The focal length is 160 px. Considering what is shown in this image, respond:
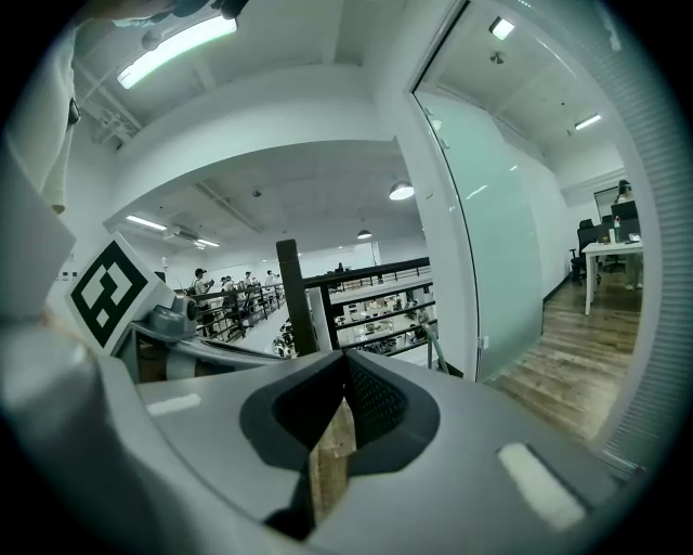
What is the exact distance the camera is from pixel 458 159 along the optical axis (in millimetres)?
887

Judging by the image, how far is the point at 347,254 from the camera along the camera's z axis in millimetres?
5910

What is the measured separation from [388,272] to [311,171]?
3295 mm

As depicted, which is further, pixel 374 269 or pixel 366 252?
pixel 366 252

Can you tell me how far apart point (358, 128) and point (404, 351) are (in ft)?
7.119

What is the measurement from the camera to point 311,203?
4.666 metres

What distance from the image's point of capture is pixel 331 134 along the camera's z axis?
4.144 feet

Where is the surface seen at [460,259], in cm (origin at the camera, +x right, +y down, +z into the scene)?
(72.3, -7.5, 93.0)

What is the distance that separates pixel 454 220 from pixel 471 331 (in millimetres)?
737

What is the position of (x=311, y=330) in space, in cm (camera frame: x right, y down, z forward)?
(-27.1, 43.3, 115.0)

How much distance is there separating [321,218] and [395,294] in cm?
485.1

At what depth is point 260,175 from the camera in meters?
3.039

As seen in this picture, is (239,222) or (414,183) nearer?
(414,183)

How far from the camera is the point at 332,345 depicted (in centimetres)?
121.1

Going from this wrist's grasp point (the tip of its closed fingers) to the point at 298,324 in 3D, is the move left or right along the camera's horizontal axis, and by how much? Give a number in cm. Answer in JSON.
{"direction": "left", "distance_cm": 35.4}

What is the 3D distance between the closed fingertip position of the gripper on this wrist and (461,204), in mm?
1169

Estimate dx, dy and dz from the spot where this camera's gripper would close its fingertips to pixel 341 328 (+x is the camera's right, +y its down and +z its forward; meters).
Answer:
(-0.044, 0.399, 1.134)

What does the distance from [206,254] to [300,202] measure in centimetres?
403.8

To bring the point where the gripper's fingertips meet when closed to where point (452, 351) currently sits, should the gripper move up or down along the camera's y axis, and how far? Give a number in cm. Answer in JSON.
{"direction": "down", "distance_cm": 57.4}

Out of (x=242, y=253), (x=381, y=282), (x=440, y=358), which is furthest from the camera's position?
(x=381, y=282)

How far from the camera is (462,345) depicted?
3.168 ft

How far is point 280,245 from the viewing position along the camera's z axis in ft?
3.670

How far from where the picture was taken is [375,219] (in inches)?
228.74

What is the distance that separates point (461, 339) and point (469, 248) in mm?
637

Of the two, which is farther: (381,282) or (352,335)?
(381,282)

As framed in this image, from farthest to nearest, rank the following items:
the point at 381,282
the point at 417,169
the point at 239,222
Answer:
the point at 381,282, the point at 239,222, the point at 417,169

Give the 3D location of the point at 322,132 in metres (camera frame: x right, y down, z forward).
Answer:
(-0.242, -1.294, 1.252)
